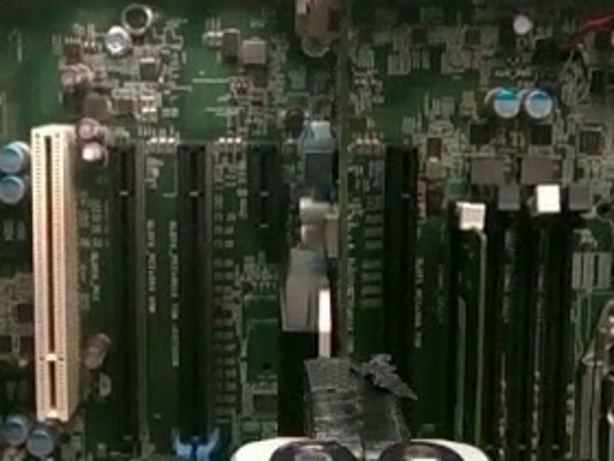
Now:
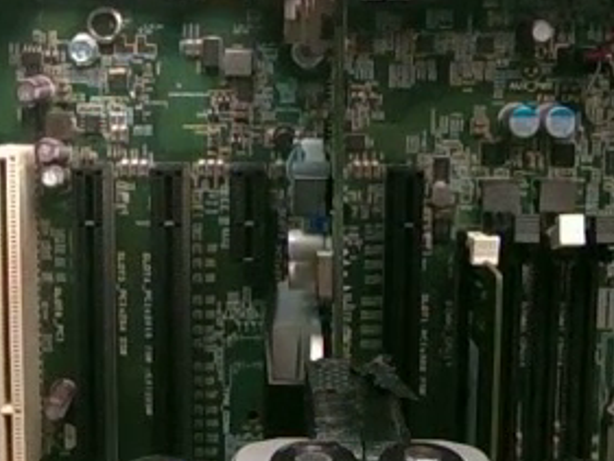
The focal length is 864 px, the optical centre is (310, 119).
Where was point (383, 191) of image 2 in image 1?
[383, 166]
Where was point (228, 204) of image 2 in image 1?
[245, 177]
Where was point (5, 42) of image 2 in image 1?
[49, 35]
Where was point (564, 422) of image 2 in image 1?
[543, 371]
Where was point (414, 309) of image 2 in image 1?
[409, 271]
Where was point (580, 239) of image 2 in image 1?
[555, 207]
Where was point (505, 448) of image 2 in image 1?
[490, 395]
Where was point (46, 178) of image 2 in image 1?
[86, 153]
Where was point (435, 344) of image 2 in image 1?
[429, 302]
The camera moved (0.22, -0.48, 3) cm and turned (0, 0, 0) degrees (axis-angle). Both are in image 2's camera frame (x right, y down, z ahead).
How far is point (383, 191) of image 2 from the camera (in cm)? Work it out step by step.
Same point in image 1: (383, 166)
Lens distortion: small
With the camera's turn undone = (383, 166) rotated by (0, 0, 0) degrees = (383, 166)
Parallax in y = 166 − 191 = -25 px
Pixels from centre = 166 − 119 = 47 px
Depth = (focal length × move down − pixels from centre × move ahead) ÷ parallax = (864 × (-0.48) − 47 × 3) ÷ (-25) = (-414.72 − 141) ÷ (-25) = -555.72 ÷ (-25) = 22.2 cm
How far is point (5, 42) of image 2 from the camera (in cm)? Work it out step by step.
Same point in image 1: (49, 35)
Lens distortion: small
With the camera's turn undone = (49, 35) rotated by (0, 0, 0) degrees = (49, 35)
Parallax in x = 49 − 5 = 44 px
Pixels from centre = 49 − 310 = -261 px
Depth = (focal length × move right − pixels from centre × move ahead) ÷ parallax = (864 × 0.22 − (-261) × 3) ÷ 44 = (190.08 − (-783)) ÷ 44 = 973.08 ÷ 44 = 22.1 cm
